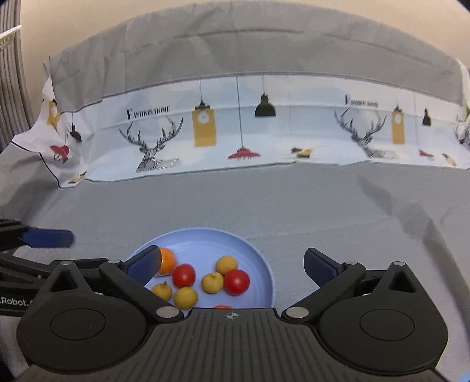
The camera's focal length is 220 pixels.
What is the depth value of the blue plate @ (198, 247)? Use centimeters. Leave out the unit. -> 31.7
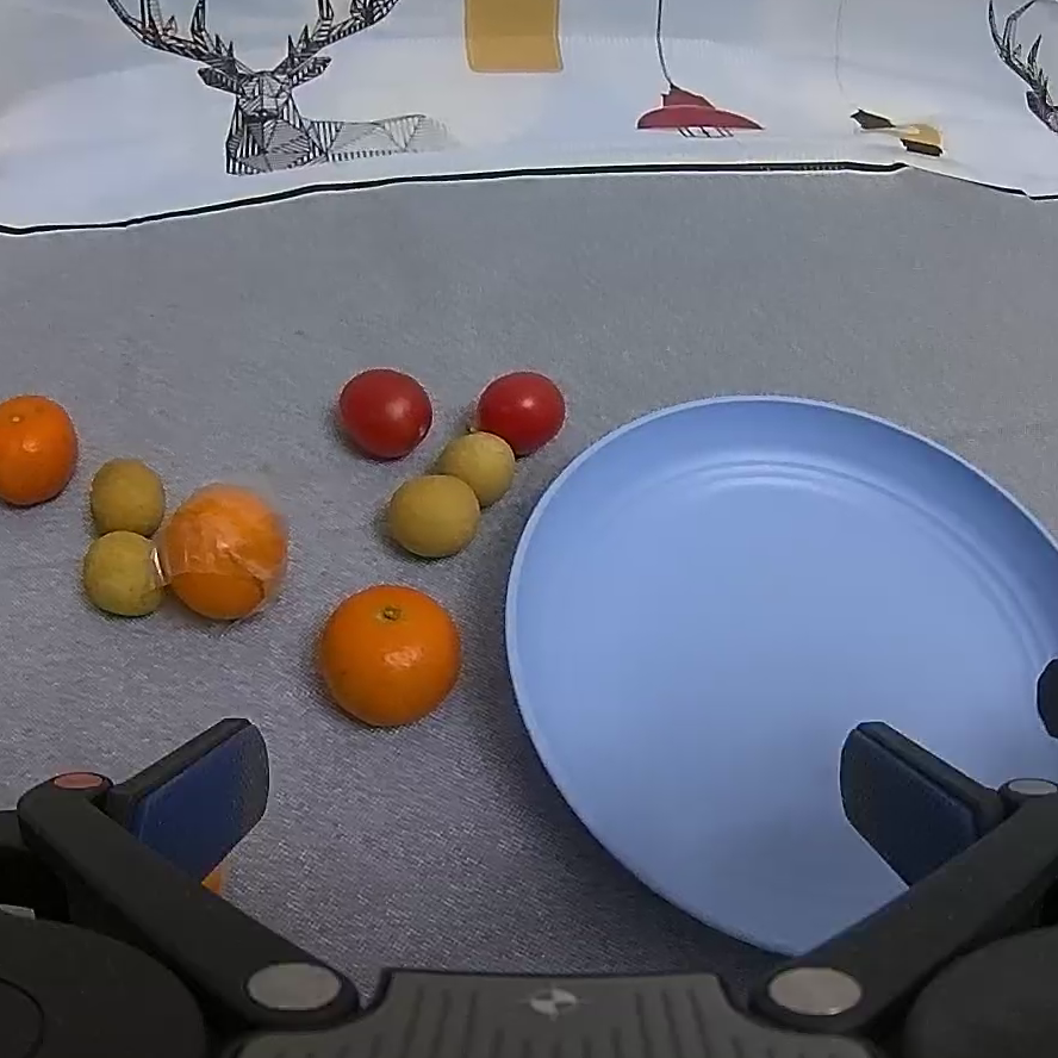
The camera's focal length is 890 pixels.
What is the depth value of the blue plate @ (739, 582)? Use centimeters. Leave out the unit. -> 29.1
